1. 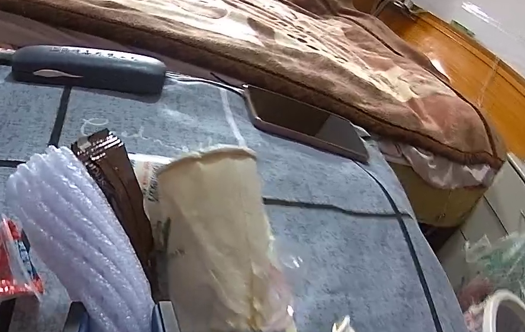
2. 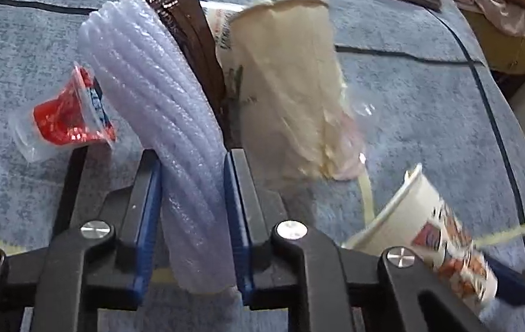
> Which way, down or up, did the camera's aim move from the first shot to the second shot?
Down.
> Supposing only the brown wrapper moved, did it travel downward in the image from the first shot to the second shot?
No.
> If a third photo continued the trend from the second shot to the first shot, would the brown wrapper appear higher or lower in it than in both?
Lower.
